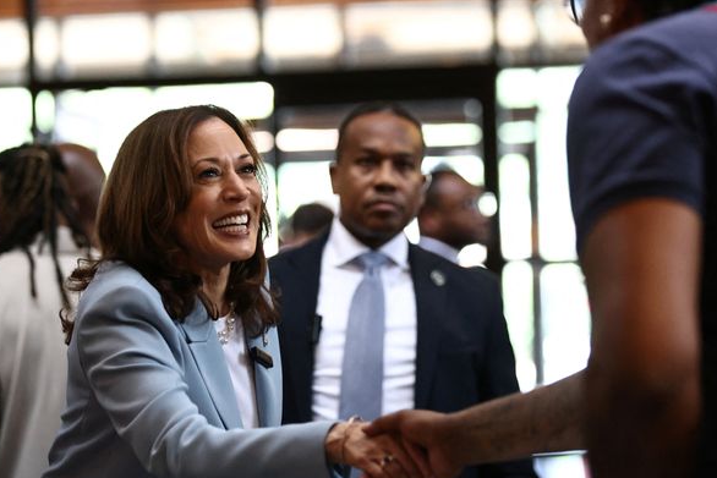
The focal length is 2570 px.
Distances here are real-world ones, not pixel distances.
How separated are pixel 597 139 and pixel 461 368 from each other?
466 cm

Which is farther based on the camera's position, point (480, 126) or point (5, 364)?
point (480, 126)

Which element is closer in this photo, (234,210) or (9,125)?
(234,210)

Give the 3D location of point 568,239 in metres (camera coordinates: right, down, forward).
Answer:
(1.15, 0.00, 14.16)

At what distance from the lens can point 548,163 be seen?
14249 mm

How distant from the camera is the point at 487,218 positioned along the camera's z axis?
46.0ft

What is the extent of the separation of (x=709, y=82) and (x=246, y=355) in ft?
8.71

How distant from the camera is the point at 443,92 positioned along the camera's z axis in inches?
565

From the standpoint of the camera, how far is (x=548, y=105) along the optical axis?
47.1 feet

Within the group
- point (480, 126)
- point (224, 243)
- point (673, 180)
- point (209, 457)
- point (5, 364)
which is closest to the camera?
point (673, 180)

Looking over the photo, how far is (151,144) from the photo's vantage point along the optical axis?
541 cm

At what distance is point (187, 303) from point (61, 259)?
277cm

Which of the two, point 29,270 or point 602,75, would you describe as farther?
point 29,270

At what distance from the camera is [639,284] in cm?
272

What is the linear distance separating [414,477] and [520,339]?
365 inches

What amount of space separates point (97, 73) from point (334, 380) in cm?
757

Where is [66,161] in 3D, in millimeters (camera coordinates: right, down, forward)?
(-963, -254, 8476)

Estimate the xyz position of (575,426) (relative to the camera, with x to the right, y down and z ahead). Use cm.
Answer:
(32, 27, 377)

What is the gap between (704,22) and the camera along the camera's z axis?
299 centimetres

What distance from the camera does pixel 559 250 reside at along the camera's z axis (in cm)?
1424

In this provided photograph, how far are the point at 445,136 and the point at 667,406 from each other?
11580 mm

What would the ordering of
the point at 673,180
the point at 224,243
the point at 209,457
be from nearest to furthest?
the point at 673,180 < the point at 209,457 < the point at 224,243

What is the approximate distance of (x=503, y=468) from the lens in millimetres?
7472
